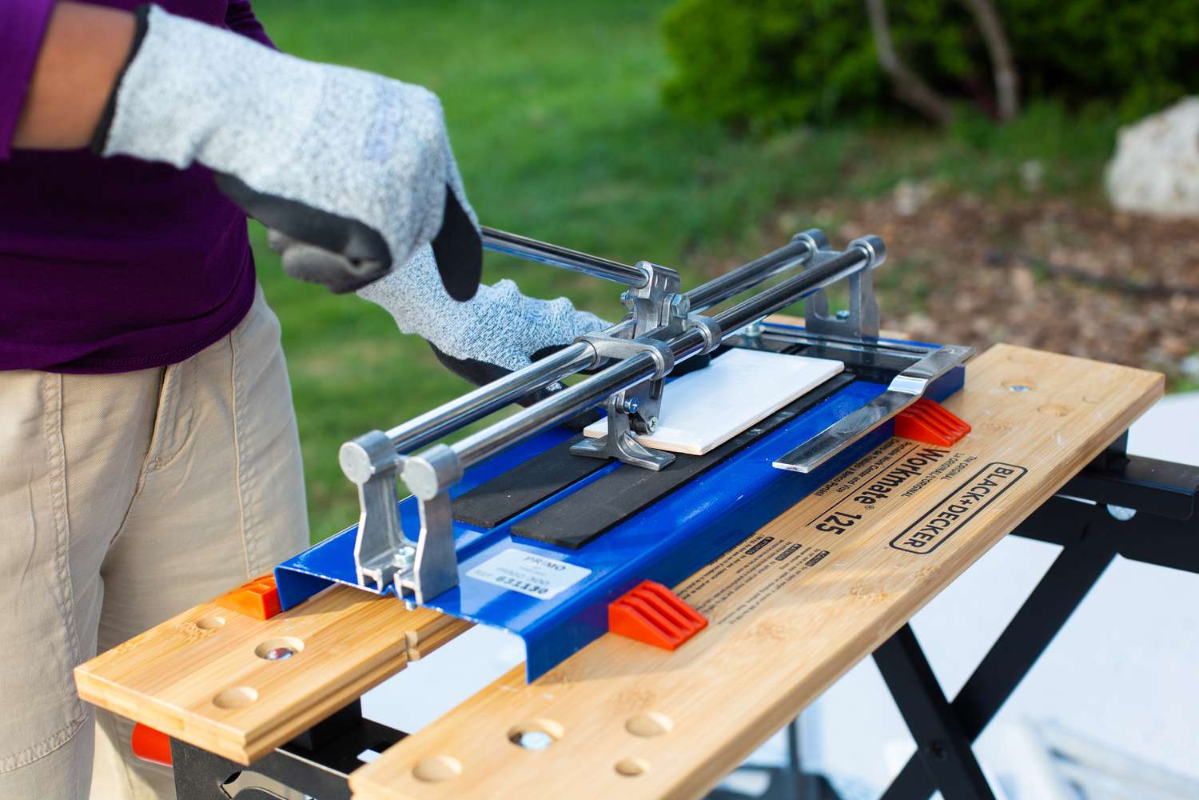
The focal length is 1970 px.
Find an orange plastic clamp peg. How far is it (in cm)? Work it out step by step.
Location: (654, 617)
Edge pixels: (608, 607), (707, 626)
Apparent size = sqrt((707 - 608)^2 + (626 - 607)^2) = 101 px
Real size: about 5.5 cm
Distance from the camera = focal length * real size / apparent size = 1970 * 5.5 / 101 = 107.3 cm
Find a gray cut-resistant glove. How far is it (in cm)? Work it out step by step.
Location: (479, 322)
Edge pixels: (359, 293), (606, 326)
Apparent size = sqrt((606 - 359)^2 + (326 - 293)^2) = 249 px
Real size: about 16.2 cm
Distance from the camera = focal length * real size / apparent size = 1970 * 16.2 / 249 = 128.2 cm
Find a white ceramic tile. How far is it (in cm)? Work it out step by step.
Location: (728, 398)
Edge pixels: (587, 434), (841, 362)
Apparent size = sqrt((841 - 587)^2 + (434 - 362)^2) = 264 px
Real size: about 17.5 cm
Distance from the camera = focal length * real size / apparent size = 1970 * 17.5 / 264 = 130.6 cm
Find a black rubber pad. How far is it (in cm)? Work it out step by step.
Location: (647, 483)
Edge pixels: (515, 534), (853, 378)
Apparent size = sqrt((853 - 515)^2 + (534 - 378)^2) = 372 px
Real size: about 22.4 cm
Distance from the camera = focal length * real size / apparent size = 1970 * 22.4 / 372 = 118.6 cm
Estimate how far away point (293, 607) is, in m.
1.132
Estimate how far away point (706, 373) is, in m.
1.361
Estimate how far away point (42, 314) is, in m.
1.185
